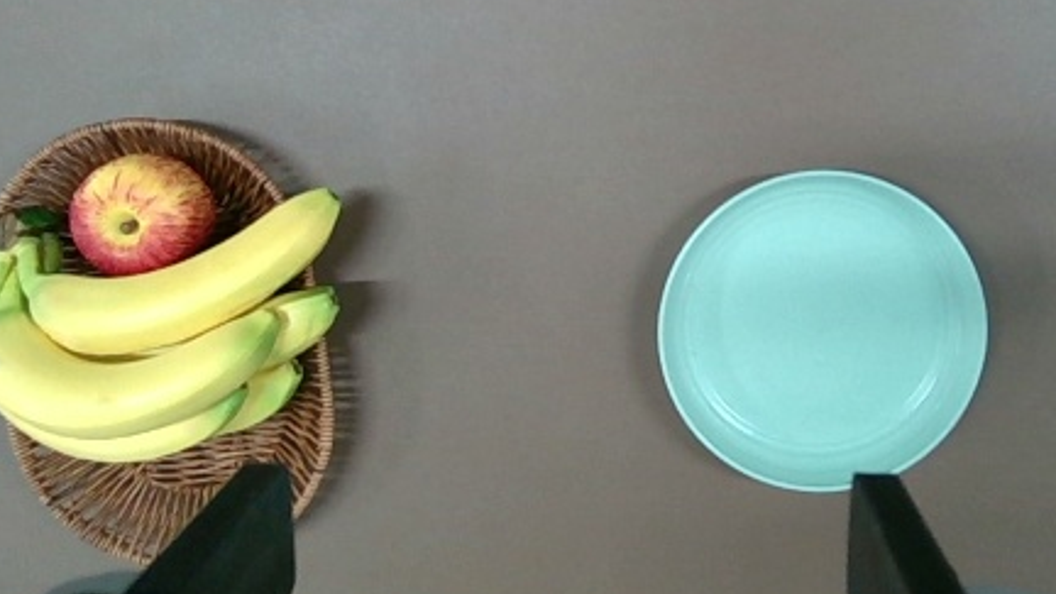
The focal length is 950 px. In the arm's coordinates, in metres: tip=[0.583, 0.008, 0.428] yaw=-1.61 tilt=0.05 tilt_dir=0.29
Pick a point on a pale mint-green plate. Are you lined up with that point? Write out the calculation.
Pale mint-green plate: pixel (825, 321)
Going straight down, the gripper lands at: (628, 235)
Gap right in the image ≈ 0.122 m
Gap up in the image ≈ -0.056 m
Image right, in the arm's axes = (cos(yaw), sin(yaw)) = (cos(-1.61), sin(-1.61)) = (-0.039, -0.999)
Image up, in the arm's axes = (-sin(yaw), cos(yaw)) = (0.999, -0.039)
Move = gap right * image right + gap up * image up = 0.122 * (-0.039, -0.999) + (-0.056) * (0.999, -0.039) = (-0.061, -0.120) m
Target = tip + move = (0.583, 0.008) + (-0.061, -0.120) = (0.522, -0.112) m
Length of the move = sqrt((-0.061)^2 + (-0.120)^2) = 0.135 m
Lined up (within 0.02 m)? 0.135 >= 0.02, so no
